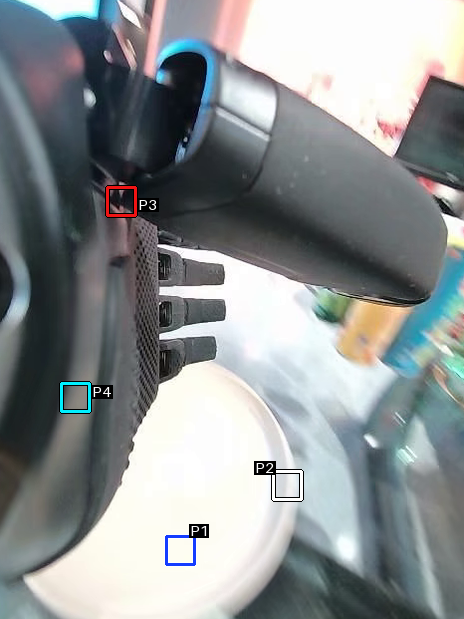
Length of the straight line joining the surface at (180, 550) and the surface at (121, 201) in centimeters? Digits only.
20.3
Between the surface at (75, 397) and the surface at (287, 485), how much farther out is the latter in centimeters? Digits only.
18.5
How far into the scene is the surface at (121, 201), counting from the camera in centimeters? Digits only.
6.1
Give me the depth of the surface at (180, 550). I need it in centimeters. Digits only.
18.4
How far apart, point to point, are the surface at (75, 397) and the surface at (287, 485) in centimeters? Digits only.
23.0
